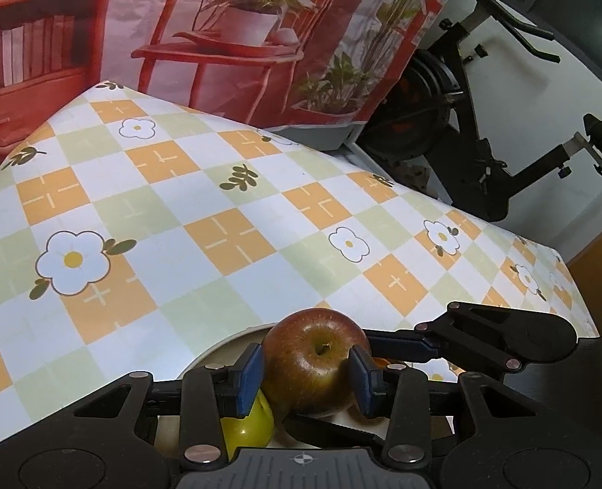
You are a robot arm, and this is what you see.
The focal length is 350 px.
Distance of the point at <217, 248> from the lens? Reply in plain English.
Measured from the camera, the point at <217, 248> is 26.3 centimetres away.

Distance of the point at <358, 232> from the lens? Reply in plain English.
Measured from the camera, the point at <358, 232> is 34.5 centimetres away.

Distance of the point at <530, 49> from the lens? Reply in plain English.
Measured from the camera, the point at <530, 49> is 100.3 centimetres away.

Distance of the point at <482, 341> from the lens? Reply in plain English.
Measured from the camera, the point at <482, 341> is 17.4 centimetres away.

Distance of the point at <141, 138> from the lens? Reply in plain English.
Measured from the camera, the point at <141, 138> is 31.3 centimetres away.

